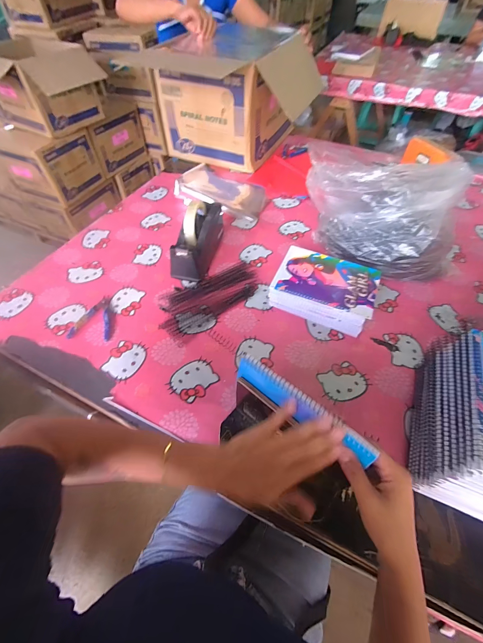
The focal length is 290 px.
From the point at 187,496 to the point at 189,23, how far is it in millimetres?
1336

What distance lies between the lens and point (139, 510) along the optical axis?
4.010ft

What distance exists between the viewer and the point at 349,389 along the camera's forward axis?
528 millimetres

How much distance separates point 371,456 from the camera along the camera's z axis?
32.8 centimetres

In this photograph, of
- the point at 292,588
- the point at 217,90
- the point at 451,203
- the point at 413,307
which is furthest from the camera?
the point at 217,90

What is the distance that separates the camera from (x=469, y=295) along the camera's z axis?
67.5 centimetres

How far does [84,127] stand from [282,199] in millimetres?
1428

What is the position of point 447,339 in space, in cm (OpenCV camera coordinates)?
(32.4, 2.8, 45.4)

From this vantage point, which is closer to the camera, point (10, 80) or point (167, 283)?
point (167, 283)

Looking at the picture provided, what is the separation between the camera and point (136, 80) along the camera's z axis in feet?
5.867

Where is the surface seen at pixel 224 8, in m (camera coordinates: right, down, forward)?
(-0.075, -1.348, 1.244)

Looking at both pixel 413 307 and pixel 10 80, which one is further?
pixel 10 80

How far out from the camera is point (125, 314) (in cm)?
63.3

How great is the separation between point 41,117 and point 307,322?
1775 mm

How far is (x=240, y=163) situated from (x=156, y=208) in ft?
1.167

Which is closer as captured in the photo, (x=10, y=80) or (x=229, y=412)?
(x=229, y=412)

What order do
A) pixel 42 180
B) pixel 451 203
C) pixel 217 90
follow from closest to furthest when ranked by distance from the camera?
pixel 451 203
pixel 217 90
pixel 42 180

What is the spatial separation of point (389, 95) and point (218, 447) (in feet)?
7.203

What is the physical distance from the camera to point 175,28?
1174 mm

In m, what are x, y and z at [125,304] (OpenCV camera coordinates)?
(-0.262, -0.037, 0.650)

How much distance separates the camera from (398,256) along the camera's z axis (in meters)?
0.630

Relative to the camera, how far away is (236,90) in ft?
2.711

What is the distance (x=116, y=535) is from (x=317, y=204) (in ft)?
4.699
